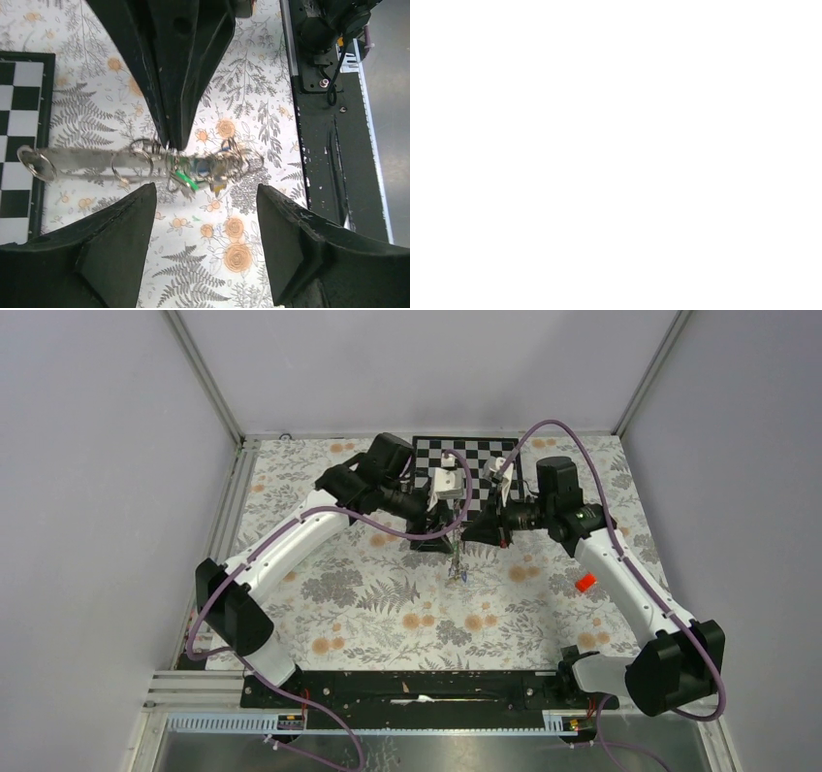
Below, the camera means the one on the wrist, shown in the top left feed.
The lateral correction needed for the black base rail at 319,128 is to the right.
The forward offset of the black base rail at 319,128 from the gripper's fingertips along the approach axis is 9.4 in.
